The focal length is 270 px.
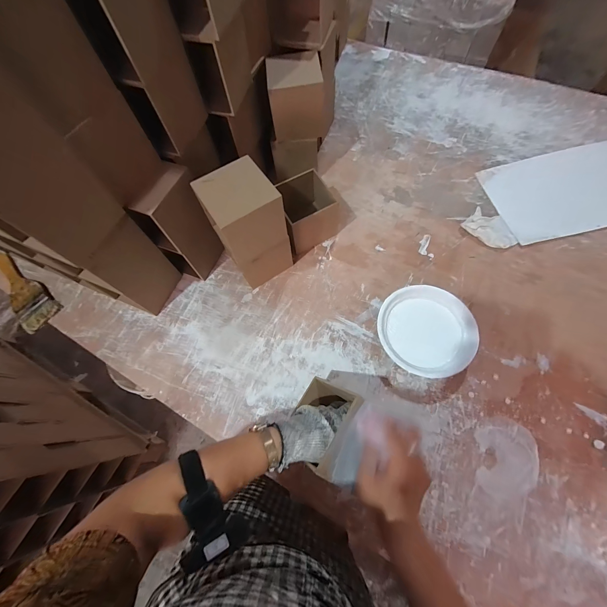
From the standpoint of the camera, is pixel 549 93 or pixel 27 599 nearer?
pixel 27 599

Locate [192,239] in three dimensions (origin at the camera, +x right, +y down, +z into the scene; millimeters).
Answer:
(-222, -128, 551)

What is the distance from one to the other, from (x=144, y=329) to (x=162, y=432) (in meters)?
0.871

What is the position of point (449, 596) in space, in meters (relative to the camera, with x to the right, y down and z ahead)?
(0.142, 0.285, 0.267)

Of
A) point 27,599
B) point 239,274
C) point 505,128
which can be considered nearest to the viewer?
point 27,599

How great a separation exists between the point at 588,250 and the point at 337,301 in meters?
0.566

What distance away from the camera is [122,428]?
3.738 ft

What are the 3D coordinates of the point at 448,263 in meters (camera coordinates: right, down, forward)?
(0.321, -0.089, 0.608)

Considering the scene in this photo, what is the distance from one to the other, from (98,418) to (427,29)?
8.041 feet

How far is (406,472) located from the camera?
0.300m

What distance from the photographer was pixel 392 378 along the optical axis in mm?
526

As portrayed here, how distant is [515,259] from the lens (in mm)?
607

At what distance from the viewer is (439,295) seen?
530 mm

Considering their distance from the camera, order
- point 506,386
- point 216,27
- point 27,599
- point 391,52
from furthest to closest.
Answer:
1. point 391,52
2. point 506,386
3. point 216,27
4. point 27,599

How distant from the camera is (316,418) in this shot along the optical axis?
1.257 ft

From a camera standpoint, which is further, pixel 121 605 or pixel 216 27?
pixel 216 27

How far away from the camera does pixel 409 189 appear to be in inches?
27.54

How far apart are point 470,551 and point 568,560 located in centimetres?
13.6

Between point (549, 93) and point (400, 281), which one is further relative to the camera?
point (549, 93)

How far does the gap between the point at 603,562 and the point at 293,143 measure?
0.908 m

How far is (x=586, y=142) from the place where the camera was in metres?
0.718

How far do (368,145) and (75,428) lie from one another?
1.319 m

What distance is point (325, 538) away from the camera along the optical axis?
56.2 cm
